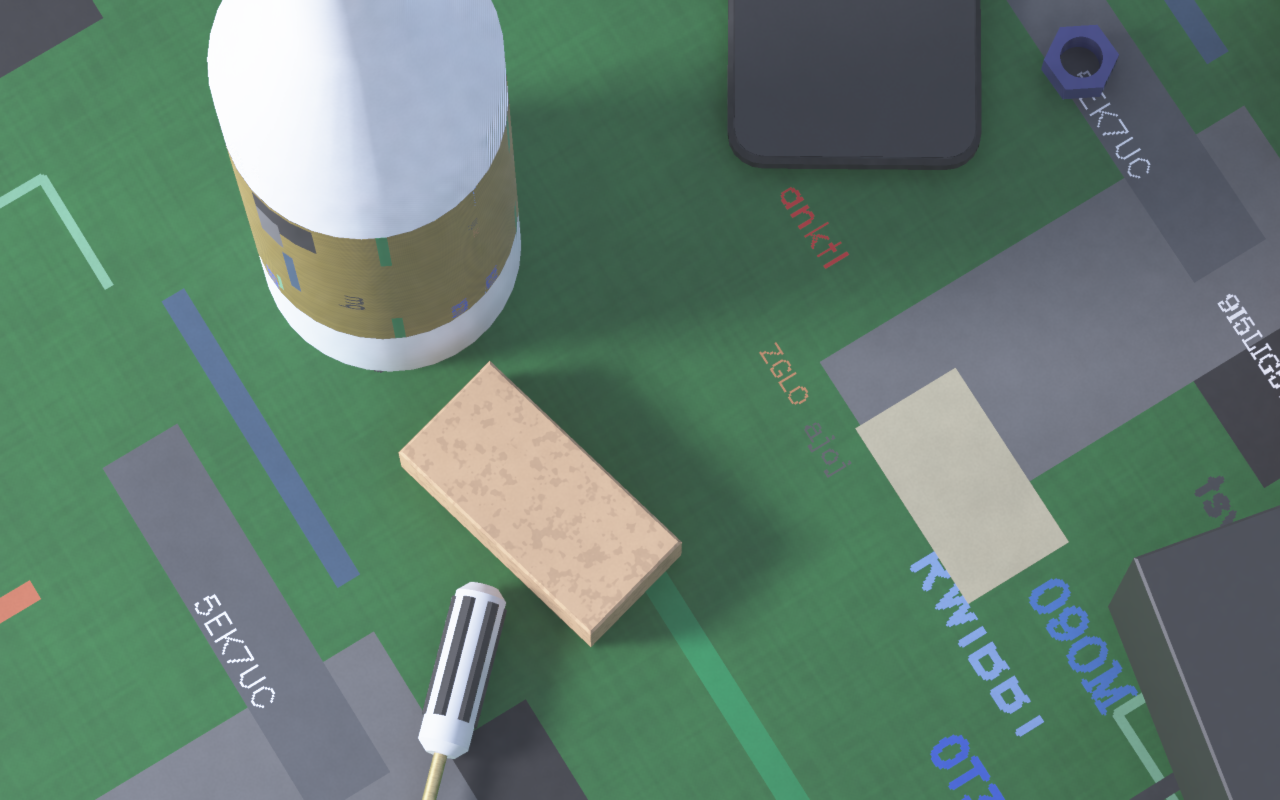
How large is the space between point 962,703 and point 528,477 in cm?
14.1

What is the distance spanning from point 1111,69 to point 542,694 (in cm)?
24.8

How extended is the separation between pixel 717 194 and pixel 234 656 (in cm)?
19.6

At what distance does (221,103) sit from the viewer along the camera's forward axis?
122.3 centimetres

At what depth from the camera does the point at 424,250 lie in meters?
1.28

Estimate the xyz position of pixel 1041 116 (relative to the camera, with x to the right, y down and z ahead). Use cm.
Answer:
(11.9, -8.4, 142.1)

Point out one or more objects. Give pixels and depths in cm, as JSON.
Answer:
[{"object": "box", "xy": [540, 503], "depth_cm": 137.3}, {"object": "nut", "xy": [1087, 41], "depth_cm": 141.9}]

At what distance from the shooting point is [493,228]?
1317 mm

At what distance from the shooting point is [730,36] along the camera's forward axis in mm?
1418

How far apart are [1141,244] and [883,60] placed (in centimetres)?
9.3

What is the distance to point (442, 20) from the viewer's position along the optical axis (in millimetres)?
1197

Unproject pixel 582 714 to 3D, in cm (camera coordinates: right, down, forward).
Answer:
(-1.6, 9.0, 138.0)

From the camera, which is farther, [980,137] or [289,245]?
[980,137]

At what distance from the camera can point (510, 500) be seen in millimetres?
1373

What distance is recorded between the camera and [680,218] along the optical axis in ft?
4.64

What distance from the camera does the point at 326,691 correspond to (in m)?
1.38

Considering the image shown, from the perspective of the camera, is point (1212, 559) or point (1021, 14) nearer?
point (1212, 559)
